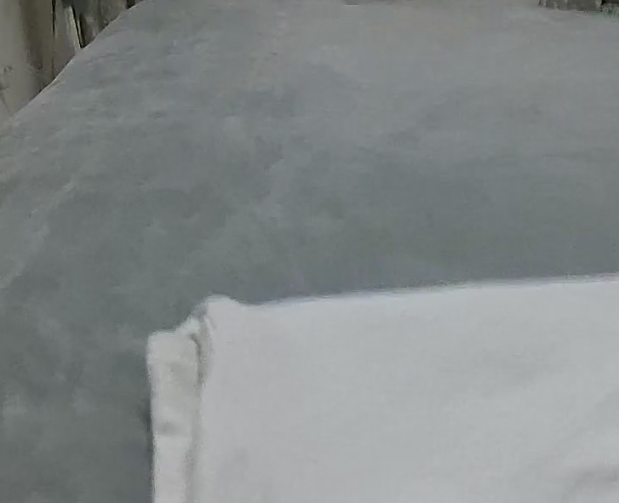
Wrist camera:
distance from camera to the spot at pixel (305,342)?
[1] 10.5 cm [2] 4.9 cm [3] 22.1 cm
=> [3]
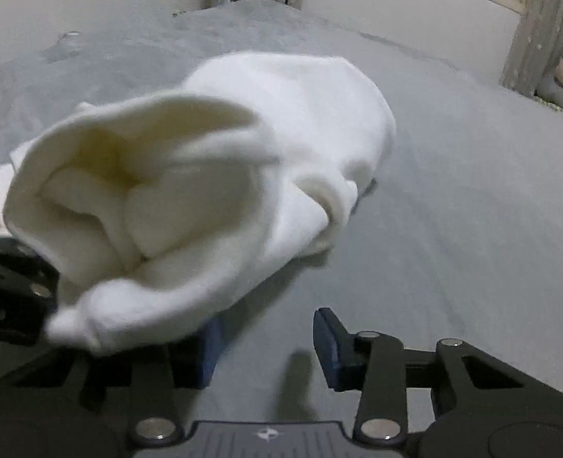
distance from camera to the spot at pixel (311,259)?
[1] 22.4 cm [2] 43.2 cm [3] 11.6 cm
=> [1]
